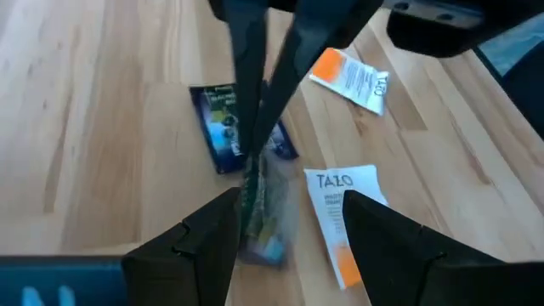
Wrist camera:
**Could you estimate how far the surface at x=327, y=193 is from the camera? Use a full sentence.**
As far as I can tell, the surface at x=327, y=193 is 20.3 centimeters from the camera.

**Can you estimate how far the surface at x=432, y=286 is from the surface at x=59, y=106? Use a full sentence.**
Taking depth into account, the surface at x=59, y=106 and the surface at x=432, y=286 are 22.2 centimeters apart.

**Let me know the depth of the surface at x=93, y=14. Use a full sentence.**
The camera is separated from the surface at x=93, y=14 by 23.1 centimeters.

